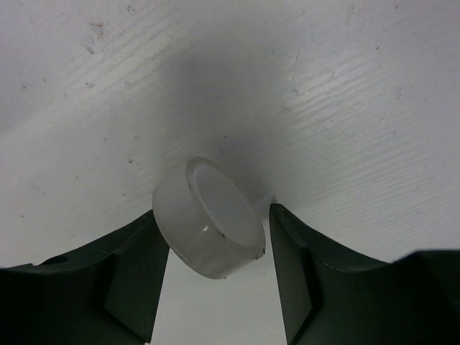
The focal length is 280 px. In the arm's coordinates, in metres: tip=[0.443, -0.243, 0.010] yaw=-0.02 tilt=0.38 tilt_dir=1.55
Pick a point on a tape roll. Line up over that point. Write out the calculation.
Tape roll: pixel (208, 222)
Where the gripper would land: (220, 207)
Error right in the picture ≈ -0.002 m
Error up in the picture ≈ 0.020 m (as if seen from straight overhead; perspective puts the point's pixel below the landing spot)
Picture right, in the arm's axes = (cos(yaw), sin(yaw)) = (cos(-0.02), sin(-0.02)) = (1.000, -0.020)
Picture up, in the arm's axes = (-sin(yaw), cos(yaw)) = (0.020, 1.000)
Move = error right × picture right + error up × picture up = -0.002 × (1.000, -0.020) + 0.020 × (0.020, 1.000) = (-0.002, 0.020) m
Goal = tip + move = (0.443, -0.243) + (-0.002, 0.020) = (0.441, -0.223) m
Distance to move = √((-0.002)² + 0.020²) = 0.02010 m
Already lined up (within 0.02 m)? 0.02010 ≥ 0.02, so no
